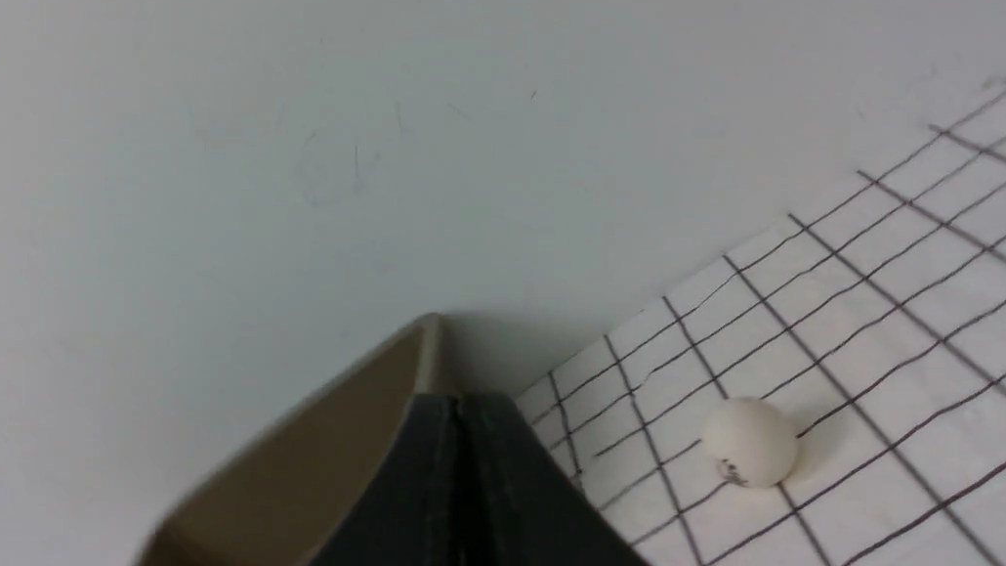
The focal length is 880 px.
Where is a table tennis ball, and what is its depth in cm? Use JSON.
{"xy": [749, 432], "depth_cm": 43.4}
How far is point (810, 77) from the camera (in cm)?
54.4
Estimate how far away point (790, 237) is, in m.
0.555
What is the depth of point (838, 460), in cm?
39.1
